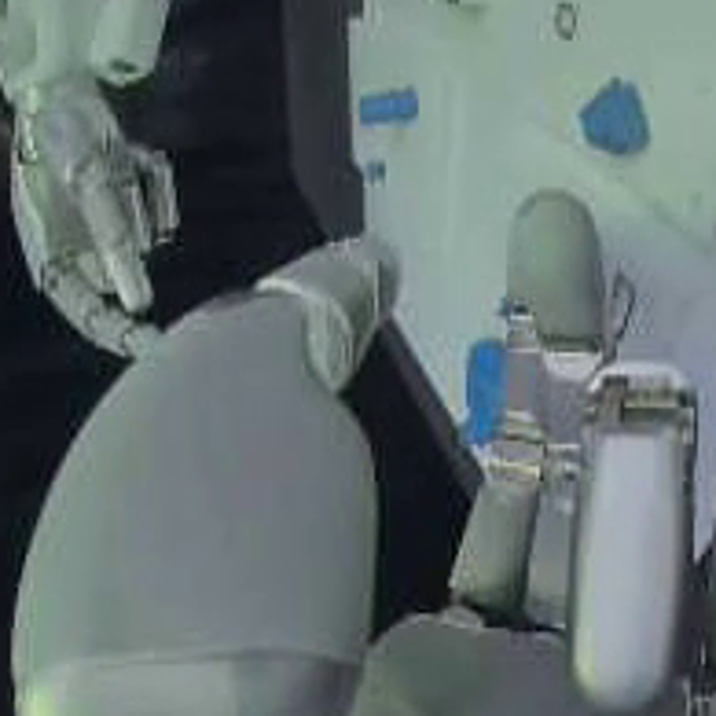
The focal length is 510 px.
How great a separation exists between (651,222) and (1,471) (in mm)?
1057

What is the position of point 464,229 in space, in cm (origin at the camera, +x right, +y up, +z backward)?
(6.3, 6.2, -28.8)

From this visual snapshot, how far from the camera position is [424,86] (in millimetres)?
291

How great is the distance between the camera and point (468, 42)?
23.7cm

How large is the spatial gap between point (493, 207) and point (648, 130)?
4.38 inches

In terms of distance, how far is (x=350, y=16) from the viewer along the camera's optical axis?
1.219 ft

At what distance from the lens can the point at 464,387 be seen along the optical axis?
323 mm

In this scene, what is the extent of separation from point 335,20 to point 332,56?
0.114ft

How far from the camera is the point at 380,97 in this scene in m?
0.289

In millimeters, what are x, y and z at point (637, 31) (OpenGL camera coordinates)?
(94, 91, -139)

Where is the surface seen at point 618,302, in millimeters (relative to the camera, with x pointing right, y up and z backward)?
(103, 17, -180)

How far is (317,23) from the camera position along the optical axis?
46.2 centimetres

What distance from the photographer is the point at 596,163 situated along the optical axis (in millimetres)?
177

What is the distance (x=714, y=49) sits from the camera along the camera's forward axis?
11.4cm

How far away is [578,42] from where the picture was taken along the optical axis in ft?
0.543
